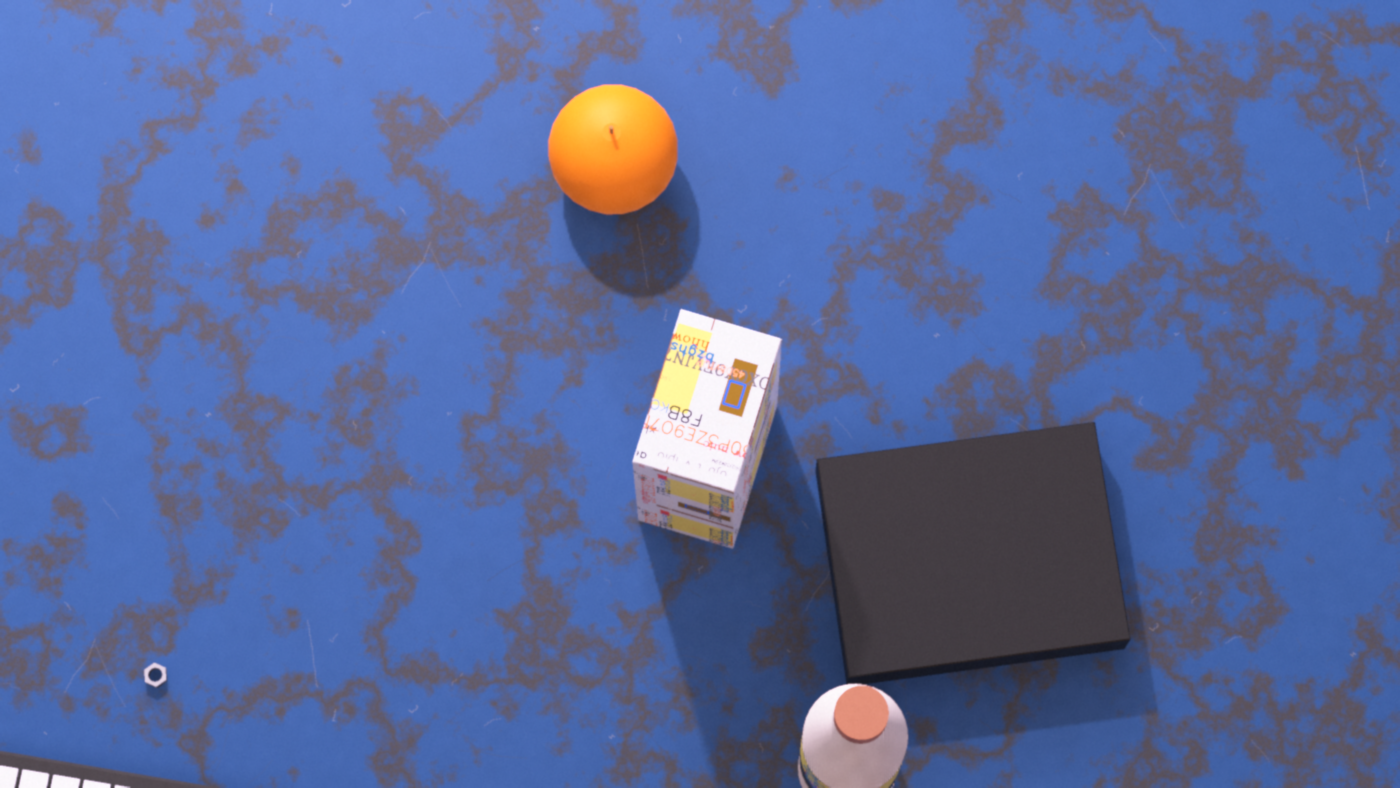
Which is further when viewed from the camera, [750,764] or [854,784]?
[750,764]

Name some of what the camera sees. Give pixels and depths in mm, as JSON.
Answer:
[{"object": "box", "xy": [971, 554], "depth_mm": 2301}, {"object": "bottle", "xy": [852, 740], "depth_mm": 2089}]

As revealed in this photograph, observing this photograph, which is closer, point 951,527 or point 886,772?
point 886,772

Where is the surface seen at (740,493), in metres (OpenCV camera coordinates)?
(0.024, 0.059, 2.241)

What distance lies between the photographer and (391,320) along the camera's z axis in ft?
7.79

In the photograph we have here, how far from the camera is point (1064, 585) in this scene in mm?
2296

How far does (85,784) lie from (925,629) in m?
0.52

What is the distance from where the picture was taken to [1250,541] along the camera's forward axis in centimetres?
233.9

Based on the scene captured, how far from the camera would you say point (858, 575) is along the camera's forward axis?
229.8 cm

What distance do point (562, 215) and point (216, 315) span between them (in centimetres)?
22.5

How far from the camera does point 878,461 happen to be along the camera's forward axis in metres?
2.31

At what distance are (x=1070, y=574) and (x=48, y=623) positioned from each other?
625 millimetres

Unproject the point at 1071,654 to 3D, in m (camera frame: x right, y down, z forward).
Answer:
(0.226, 0.159, 2.315)

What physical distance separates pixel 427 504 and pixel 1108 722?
43.9 cm

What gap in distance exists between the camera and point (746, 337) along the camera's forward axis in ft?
7.19

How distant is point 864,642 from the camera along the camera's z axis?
228.9 centimetres

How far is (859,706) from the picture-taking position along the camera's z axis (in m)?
2.08
